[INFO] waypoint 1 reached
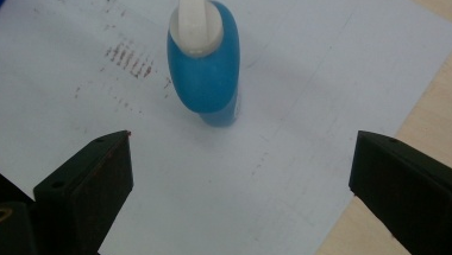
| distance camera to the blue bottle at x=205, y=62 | 0.171 metres |
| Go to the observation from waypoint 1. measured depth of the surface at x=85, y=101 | 0.357 metres |
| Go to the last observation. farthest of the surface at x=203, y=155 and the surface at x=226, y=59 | the surface at x=203, y=155 |
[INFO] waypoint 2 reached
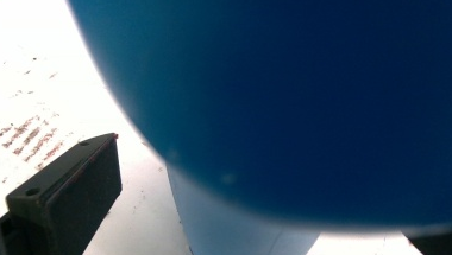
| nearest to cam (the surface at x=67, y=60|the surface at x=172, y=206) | the surface at x=172, y=206 |
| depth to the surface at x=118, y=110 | 0.197 metres |
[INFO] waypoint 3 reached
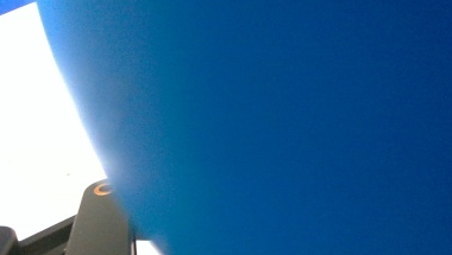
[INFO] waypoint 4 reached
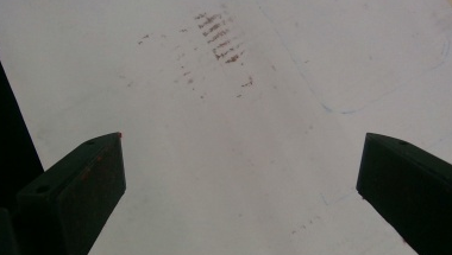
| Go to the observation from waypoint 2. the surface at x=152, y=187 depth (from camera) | 0.164 metres |
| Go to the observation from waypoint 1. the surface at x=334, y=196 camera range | 0.325 metres |
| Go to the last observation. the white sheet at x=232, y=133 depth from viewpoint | 0.284 metres |
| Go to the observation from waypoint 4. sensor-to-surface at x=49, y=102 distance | 0.282 metres |
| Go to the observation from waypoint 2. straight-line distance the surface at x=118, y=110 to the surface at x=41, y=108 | 0.061 metres |
